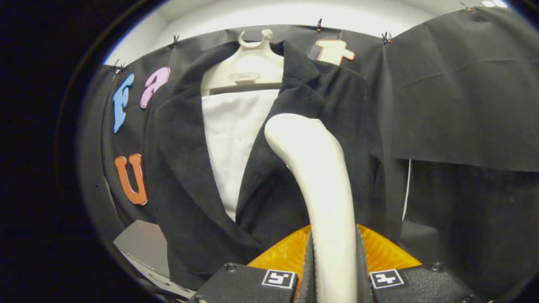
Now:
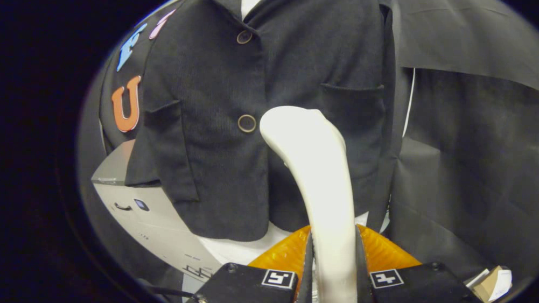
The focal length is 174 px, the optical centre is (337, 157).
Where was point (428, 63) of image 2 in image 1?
[423, 153]
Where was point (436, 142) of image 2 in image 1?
[433, 222]
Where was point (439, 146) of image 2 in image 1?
[436, 225]
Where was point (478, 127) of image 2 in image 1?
[473, 209]
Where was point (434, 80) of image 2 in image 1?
[430, 167]
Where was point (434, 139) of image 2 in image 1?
[432, 220]
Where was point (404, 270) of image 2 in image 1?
on the gripper
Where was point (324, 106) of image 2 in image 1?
hidden
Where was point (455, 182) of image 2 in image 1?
[454, 255]
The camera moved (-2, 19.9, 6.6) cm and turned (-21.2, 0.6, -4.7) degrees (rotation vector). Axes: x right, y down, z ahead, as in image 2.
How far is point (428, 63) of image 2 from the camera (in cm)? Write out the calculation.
In image 1: (423, 153)
Lens distortion: too large to triangulate
Depth ≈ 49.5 cm
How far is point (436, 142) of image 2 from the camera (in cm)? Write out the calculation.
In image 1: (433, 222)
Lens distortion: too large to triangulate
Depth ≈ 66.6 cm
